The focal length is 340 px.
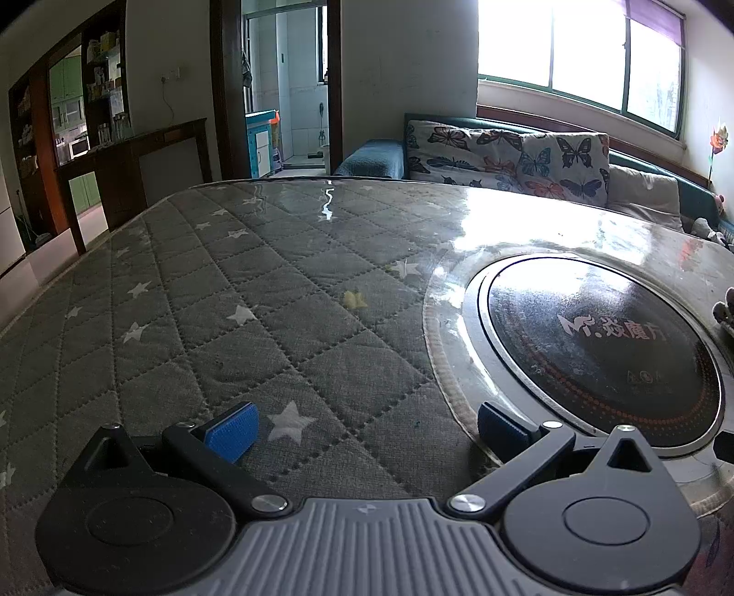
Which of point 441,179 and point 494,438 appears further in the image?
point 441,179

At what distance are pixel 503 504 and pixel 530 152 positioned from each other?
5.896 feet

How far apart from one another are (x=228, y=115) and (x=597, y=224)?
84.79 inches

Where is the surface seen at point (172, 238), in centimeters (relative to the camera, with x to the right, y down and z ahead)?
(-21.8, -9.5, 32.9)

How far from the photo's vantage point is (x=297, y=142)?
350.8 cm

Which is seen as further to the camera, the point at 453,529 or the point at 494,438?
the point at 494,438

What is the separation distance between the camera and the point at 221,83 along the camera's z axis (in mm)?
1582

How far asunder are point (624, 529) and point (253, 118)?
3.151 meters

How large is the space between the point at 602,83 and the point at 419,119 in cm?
173.3

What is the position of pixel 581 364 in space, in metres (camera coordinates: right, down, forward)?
(0.136, 0.026, 0.185)

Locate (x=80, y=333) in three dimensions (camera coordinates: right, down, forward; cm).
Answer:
(-22.5, 0.8, 19.8)

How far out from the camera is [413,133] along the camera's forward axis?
150.9cm

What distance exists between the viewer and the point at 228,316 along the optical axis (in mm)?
215

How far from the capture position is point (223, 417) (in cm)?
11.3

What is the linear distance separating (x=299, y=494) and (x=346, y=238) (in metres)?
0.240

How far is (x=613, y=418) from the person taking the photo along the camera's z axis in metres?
0.150

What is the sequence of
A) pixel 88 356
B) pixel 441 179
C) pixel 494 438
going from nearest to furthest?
pixel 494 438, pixel 88 356, pixel 441 179

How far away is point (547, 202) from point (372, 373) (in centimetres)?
44.2

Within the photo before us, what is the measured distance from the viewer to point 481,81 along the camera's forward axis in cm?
185.0

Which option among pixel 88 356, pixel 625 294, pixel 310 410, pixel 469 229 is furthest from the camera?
pixel 469 229

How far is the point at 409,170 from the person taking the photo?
1499mm

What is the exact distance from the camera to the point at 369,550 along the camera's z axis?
48 millimetres

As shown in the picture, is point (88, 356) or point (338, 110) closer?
point (88, 356)
